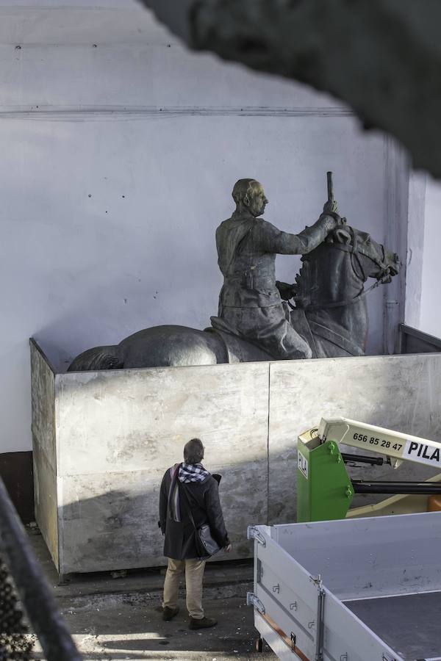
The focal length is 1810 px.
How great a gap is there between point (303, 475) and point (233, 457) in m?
1.46

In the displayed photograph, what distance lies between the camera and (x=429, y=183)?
1762 cm

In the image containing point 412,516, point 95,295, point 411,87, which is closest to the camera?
point 411,87

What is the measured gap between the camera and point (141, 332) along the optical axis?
14.1 m

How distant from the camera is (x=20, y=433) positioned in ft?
51.4

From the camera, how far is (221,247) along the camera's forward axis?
46.1 feet

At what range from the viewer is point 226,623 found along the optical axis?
40.0ft

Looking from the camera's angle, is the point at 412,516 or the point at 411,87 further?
the point at 412,516

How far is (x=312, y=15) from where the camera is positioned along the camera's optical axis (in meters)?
1.11

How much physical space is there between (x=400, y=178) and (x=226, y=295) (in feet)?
13.4

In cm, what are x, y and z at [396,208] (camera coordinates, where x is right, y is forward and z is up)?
(173, 1783, 120)

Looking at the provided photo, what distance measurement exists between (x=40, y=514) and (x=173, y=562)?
346 cm

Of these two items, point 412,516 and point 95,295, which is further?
point 95,295

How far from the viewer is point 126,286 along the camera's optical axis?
16.5 m

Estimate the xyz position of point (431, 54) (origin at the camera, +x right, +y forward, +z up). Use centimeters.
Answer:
(12, 104, 16)

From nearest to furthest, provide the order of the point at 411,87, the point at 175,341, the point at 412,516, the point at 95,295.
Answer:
1. the point at 411,87
2. the point at 412,516
3. the point at 175,341
4. the point at 95,295

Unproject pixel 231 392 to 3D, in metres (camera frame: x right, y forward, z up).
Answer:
(0.08, 13.59, -0.47)

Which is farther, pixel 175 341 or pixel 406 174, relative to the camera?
pixel 406 174

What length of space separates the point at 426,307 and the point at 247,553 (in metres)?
4.82

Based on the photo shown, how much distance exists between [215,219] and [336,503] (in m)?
5.05

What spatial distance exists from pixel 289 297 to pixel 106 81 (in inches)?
97.3

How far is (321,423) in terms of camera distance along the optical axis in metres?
12.3

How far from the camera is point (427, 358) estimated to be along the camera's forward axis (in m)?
14.5
